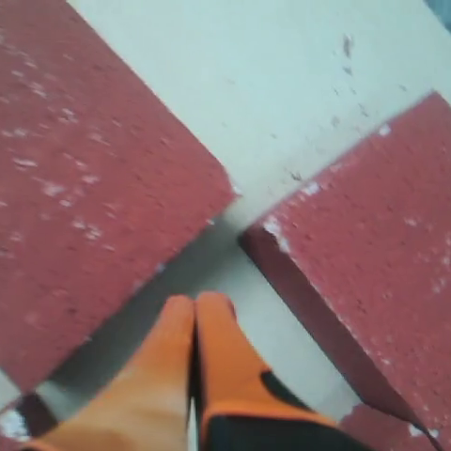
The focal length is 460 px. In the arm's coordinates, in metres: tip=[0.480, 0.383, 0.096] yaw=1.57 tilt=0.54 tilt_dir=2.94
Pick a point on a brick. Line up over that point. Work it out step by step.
Brick: at (381, 254)
Going straight down, the gripper lands at: (176, 313)
Offset right in the picture: about 0.092 m
Offset up in the picture: about 0.027 m
Picture right, in the arm's axes = (cos(yaw), sin(yaw)) = (cos(1.57), sin(1.57)) = (0.001, 1.000)
Picture up, in the arm's axes = (-sin(yaw), cos(yaw)) = (-1.000, 0.001)
Move = offset right * picture right + offset up * picture up = 0.092 * (0.001, 1.000) + 0.027 * (-1.000, 0.001) = (-0.027, 0.092) m
Goal = tip + move = (0.480, 0.383) + (-0.027, 0.092) = (0.453, 0.475) m
Distance to move = sqrt((-0.027)^2 + 0.092^2) = 0.096 m
Lined up already (within 0.02 m)? 0.096 >= 0.02, so no
